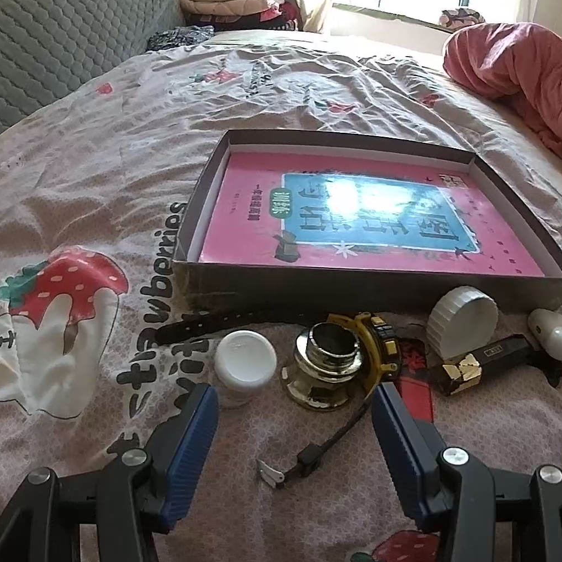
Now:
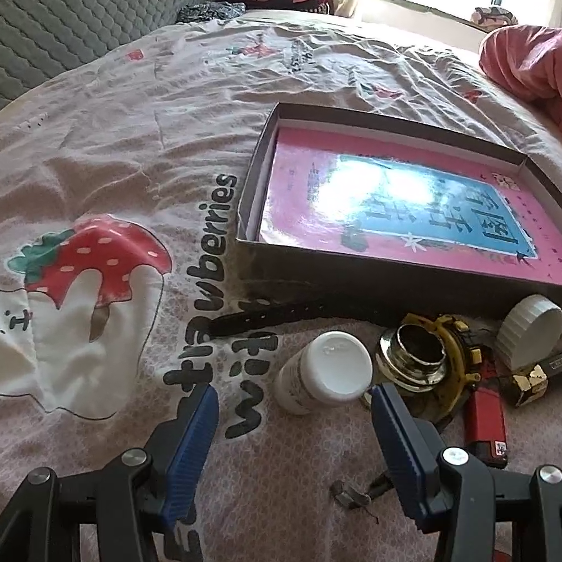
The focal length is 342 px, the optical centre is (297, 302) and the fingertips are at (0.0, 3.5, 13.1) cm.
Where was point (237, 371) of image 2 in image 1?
[175, 370]
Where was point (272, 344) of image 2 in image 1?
[204, 347]
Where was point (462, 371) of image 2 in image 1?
[379, 362]
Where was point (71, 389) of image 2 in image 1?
[49, 394]
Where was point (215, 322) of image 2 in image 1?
[159, 332]
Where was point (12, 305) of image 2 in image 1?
out of view
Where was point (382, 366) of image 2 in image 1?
[299, 361]
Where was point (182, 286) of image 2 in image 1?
[134, 303]
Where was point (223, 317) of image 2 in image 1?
[165, 327]
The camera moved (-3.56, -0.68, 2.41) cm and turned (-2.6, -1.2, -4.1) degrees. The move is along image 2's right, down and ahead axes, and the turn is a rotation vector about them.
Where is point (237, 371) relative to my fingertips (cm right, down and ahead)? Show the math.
Match in image 1: (175, 370)
Lens distortion: too large to triangulate
Estimated depth ≈ 14.4 cm
Right of the camera = (x - centre x) · depth / focal length = (237 - 297) · 14.4 / 342 = -2.5 cm
Down from the camera = (y - centre y) · depth / focal length = (371 - 302) · 14.4 / 342 = 2.9 cm
Offset = (right, down, depth) - fingertips = (-2.5, 2.9, 14.4) - (0.0, 3.5, 13.1) = (-2.5, -0.6, 1.3) cm
Would closing now pinch that exact spot? maybe
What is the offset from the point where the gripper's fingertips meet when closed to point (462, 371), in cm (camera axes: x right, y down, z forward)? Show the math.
Match in image 1: (379, 362)
Lens distortion: too large to triangulate
Estimated depth ≈ 14.8 cm
Right of the camera ≈ 7.9 cm
Down from the camera ≈ 3.3 cm
Offset = (right, down, depth) - fingertips = (7.9, 3.3, 14.8) - (0.0, 3.5, 13.1) = (7.9, -0.2, 1.7) cm
Would closing now pinch that exact spot? no
